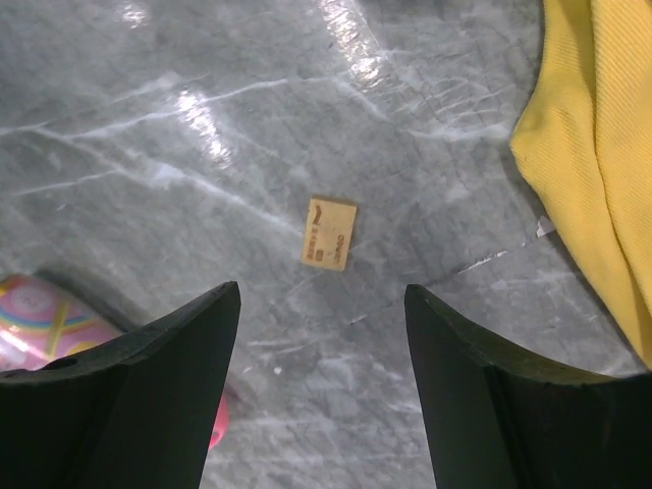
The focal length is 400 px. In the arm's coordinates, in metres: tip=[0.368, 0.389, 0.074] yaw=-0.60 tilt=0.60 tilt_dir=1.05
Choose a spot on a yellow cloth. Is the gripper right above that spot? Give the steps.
Yellow cloth: at (583, 134)
Where the gripper would land: (328, 256)
Gap right in the picture ≈ 0.105 m
Gap up in the picture ≈ 0.056 m
Picture right, in the arm's axes = (cos(yaw), sin(yaw)) = (cos(-0.60), sin(-0.60)) = (0.825, -0.565)
Picture up, in the arm's axes = (-sin(yaw), cos(yaw)) = (0.565, 0.825)
Move = gap right × picture right + gap up × picture up = 0.105 × (0.825, -0.565) + 0.056 × (0.565, 0.825) = (0.118, -0.013) m
Goal = tip + move = (0.368, 0.389) + (0.118, -0.013) = (0.486, 0.376) m
Length of the move = √(0.118² + (-0.013)²) = 0.119 m
Lined up (within 0.02 m)? 0.119 ≥ 0.02, so no
